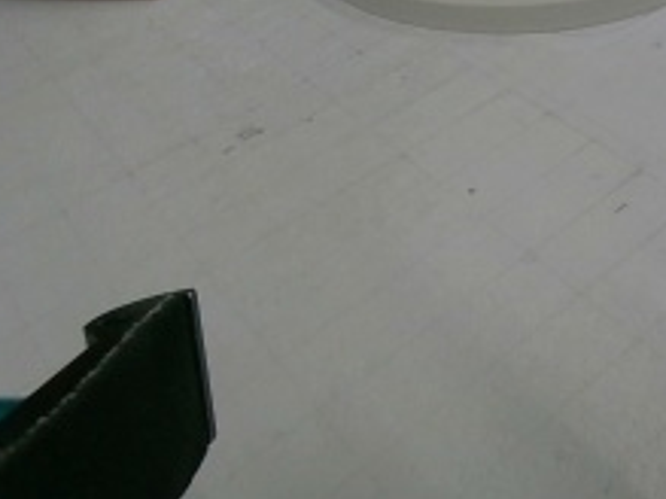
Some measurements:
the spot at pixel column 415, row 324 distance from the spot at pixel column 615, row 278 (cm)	5.4
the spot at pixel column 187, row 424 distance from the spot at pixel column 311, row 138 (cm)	15.6
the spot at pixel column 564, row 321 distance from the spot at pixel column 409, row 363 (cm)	4.1
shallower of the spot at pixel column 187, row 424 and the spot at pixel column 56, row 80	spot at pixel column 187, row 424
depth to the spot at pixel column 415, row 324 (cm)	17.0
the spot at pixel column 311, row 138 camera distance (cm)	23.1
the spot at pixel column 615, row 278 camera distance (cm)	16.5
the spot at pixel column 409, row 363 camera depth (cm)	16.3
